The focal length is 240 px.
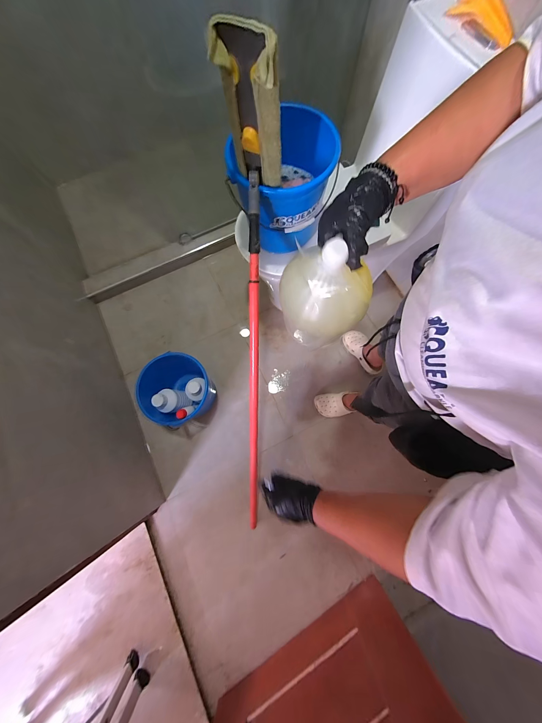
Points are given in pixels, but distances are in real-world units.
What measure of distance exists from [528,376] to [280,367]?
1.061 m

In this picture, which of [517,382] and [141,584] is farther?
[141,584]

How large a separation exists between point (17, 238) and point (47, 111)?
0.714 m

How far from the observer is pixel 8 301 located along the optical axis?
0.785 m

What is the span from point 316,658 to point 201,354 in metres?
1.136

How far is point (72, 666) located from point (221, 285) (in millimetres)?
1579

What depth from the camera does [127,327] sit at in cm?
118.2

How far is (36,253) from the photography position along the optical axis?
104.9cm

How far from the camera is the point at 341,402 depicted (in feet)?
3.484

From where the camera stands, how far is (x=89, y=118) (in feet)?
4.097

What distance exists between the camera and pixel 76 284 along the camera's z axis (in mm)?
1217

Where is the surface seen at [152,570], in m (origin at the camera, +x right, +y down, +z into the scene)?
(-0.453, 0.799, 0.929)

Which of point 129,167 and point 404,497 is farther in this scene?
point 129,167

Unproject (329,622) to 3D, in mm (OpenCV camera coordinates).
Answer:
(204, 902, 839)

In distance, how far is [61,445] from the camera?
71.0cm

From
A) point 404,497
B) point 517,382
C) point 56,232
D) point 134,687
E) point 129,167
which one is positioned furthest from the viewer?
point 129,167

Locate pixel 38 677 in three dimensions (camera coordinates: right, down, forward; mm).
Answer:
(-808, 1100, 843)

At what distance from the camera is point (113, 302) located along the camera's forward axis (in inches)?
48.61

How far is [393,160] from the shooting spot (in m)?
0.274

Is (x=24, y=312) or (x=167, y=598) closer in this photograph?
(x=24, y=312)

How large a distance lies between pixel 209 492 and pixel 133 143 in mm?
1961

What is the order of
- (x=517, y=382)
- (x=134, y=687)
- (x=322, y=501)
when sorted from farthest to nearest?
(x=134, y=687) > (x=322, y=501) > (x=517, y=382)

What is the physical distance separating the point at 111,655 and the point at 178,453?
0.673 metres
